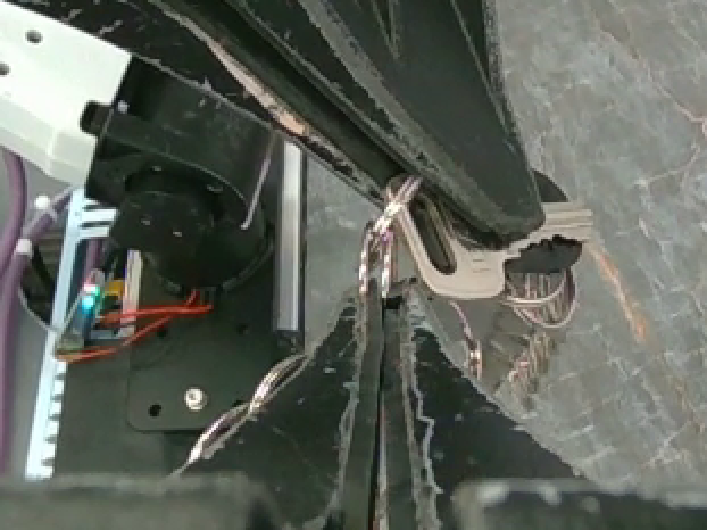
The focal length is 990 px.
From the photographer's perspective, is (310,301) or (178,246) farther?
(310,301)

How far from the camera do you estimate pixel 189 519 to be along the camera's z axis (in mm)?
34

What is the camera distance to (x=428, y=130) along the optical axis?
0.528 ft

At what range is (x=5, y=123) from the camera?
38.2 centimetres

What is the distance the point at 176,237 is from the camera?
42.0 cm

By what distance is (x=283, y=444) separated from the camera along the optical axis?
3.51 inches

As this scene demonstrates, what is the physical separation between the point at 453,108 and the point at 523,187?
0.019m

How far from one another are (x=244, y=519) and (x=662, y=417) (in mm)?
449

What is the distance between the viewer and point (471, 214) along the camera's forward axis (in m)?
0.166

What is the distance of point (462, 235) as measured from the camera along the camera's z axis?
171 mm

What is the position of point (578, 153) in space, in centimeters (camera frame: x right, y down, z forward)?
(12.2, -6.1, 52.5)

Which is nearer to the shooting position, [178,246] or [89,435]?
[178,246]

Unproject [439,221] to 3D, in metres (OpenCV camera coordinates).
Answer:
(0.015, -0.008, 0.169)

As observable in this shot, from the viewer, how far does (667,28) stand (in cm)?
55.7

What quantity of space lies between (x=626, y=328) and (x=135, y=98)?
25.6cm

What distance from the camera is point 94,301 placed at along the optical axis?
1.644ft

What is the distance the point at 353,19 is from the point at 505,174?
0.037 metres

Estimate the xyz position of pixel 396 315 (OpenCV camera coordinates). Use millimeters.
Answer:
(6, 6, 132)

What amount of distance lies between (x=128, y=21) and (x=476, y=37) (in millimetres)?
62

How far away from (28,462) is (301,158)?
206 millimetres
